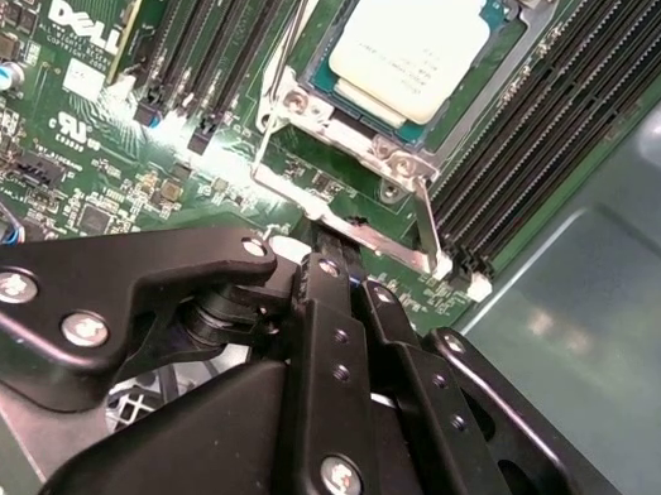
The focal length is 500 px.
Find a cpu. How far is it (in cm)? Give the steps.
Pixel: (424, 41)
Edges: (359, 2), (466, 70)
Span in the image = sqrt((466 - 359)^2 + (70 - 2)^2) = 127 px
Real span: about 4.3 cm
Depth = focal length * real span / span in the image = 500 * 4.3 / 127 = 16.9 cm
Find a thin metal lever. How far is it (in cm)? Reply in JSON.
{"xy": [429, 224], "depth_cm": 19.4}
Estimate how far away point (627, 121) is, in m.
0.182
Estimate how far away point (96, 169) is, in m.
0.201
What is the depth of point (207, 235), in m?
0.108
